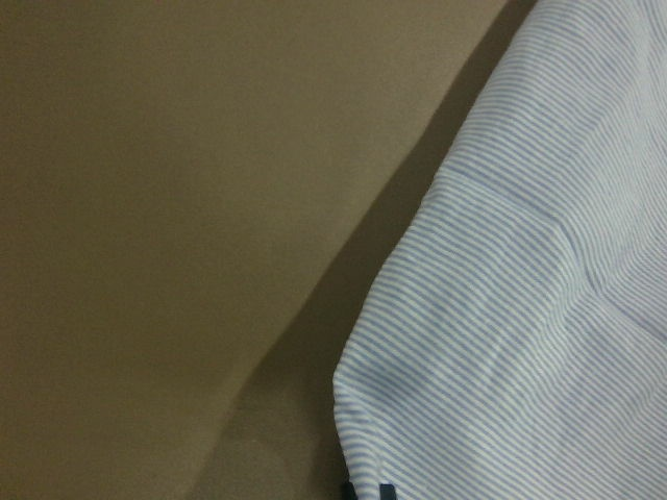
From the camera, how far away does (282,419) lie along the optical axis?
0.17m

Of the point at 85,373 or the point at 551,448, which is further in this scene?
the point at 551,448

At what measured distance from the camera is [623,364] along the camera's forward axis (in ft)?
0.64

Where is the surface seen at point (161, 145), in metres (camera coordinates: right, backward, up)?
(-0.055, -0.155, 0.034)

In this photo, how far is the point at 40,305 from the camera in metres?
0.14

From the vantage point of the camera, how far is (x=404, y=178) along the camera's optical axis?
187 millimetres

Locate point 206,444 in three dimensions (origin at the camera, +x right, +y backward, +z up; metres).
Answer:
(-0.042, -0.161, -0.063)

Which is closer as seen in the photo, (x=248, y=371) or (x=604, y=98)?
(x=248, y=371)

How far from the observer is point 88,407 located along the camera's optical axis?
14.8 cm

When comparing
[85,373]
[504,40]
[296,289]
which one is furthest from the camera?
[504,40]

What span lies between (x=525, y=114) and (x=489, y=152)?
0.02 metres

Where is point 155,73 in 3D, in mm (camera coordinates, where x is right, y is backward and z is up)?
(-57, -155, 57)

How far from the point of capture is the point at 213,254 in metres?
0.16

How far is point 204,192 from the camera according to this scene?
16.0 centimetres

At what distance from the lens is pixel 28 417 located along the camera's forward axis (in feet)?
0.47

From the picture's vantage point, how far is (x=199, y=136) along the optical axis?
159 millimetres

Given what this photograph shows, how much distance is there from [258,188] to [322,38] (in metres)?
0.06

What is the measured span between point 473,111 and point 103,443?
0.17 metres

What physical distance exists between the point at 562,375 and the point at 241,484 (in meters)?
0.12

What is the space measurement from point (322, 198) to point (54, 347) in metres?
0.10

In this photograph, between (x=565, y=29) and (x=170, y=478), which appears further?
(x=565, y=29)

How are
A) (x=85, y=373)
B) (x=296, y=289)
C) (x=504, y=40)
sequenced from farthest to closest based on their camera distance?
(x=504, y=40), (x=296, y=289), (x=85, y=373)
